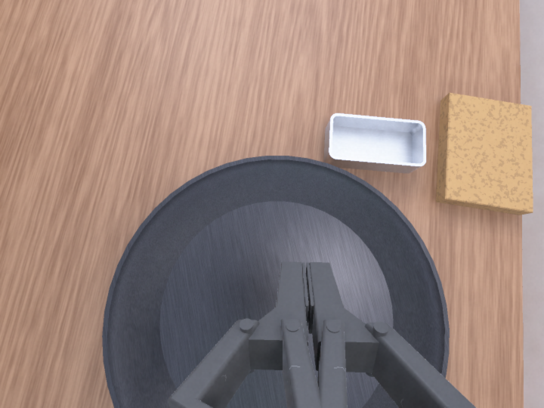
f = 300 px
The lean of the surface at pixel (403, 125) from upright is 1°.
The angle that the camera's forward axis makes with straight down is 11°.
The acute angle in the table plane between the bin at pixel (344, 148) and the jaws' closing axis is 4°.
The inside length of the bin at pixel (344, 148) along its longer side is 7.7 cm.
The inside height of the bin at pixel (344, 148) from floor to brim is 1.9 cm.
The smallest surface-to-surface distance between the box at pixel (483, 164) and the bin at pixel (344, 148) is 2.1 cm.
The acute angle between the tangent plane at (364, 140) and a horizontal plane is 0°.
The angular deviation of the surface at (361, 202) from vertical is 59°.
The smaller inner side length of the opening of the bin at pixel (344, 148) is 3.6 cm.
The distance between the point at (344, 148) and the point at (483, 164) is 11.8 cm.
